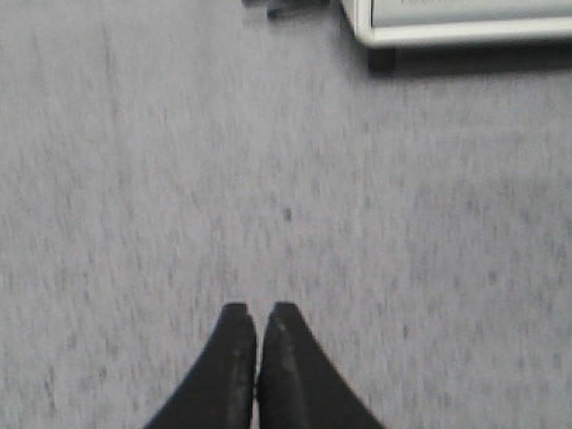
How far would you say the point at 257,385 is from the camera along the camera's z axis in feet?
0.324

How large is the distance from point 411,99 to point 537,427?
0.748ft

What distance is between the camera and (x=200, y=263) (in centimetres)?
24.9

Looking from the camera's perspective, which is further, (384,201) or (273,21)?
(273,21)

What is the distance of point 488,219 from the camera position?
0.267 m

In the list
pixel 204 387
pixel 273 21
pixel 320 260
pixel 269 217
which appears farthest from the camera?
pixel 273 21

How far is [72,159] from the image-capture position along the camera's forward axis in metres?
0.328

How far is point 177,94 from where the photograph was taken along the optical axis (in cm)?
39.6

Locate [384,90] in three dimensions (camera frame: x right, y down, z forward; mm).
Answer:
(60, -76, 386)

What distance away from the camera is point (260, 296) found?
23.1cm

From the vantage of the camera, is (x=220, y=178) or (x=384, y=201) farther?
(x=220, y=178)

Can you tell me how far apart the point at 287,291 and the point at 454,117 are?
0.553ft

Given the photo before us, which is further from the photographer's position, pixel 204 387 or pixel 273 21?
pixel 273 21

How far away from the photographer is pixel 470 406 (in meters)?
0.190

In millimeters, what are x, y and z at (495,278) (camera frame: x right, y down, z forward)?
(75, 23, 236)

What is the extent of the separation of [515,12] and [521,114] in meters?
0.066

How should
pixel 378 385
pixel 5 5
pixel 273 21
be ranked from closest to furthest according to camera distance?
pixel 378 385
pixel 273 21
pixel 5 5

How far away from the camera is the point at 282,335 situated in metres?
0.099

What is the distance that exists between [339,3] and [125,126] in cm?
26.9

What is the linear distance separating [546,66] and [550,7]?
0.046m

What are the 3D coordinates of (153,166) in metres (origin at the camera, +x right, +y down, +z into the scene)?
(-0.067, -0.024, 0.318)

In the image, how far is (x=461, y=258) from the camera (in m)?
0.246

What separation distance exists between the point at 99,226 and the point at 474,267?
0.155m
